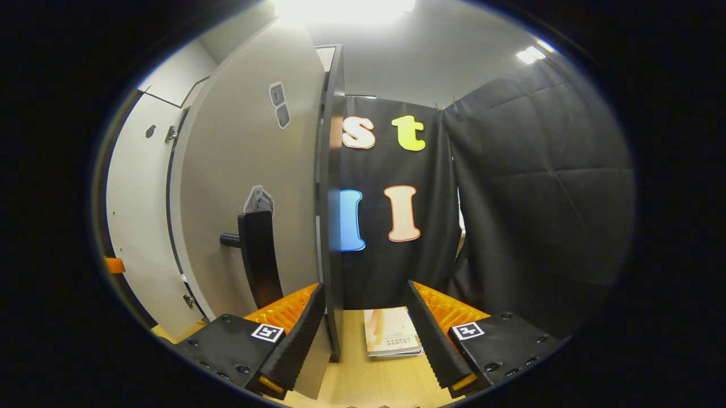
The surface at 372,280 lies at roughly 845 mm from the camera.
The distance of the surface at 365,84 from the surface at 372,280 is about 1403 mm.
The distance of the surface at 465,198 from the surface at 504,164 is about 323 mm.
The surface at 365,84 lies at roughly 975 mm from the camera.
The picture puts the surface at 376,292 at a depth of 846 mm.
